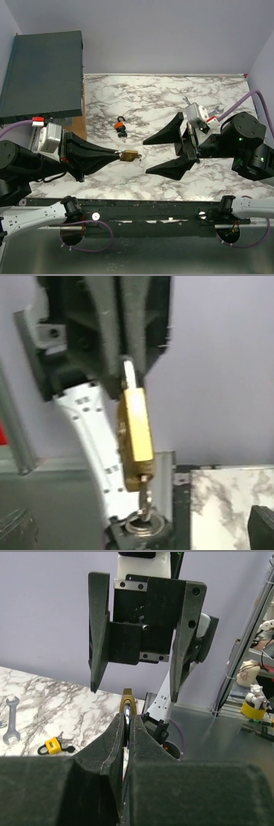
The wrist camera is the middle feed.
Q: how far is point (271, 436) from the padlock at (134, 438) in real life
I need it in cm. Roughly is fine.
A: 72 cm
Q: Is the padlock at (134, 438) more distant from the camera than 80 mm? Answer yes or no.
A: yes
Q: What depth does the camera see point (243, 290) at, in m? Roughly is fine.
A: 0.67 m
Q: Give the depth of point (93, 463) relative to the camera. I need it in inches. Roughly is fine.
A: 22 in
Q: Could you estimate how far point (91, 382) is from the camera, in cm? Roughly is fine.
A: 61 cm
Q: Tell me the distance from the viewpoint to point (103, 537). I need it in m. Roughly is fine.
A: 0.58 m
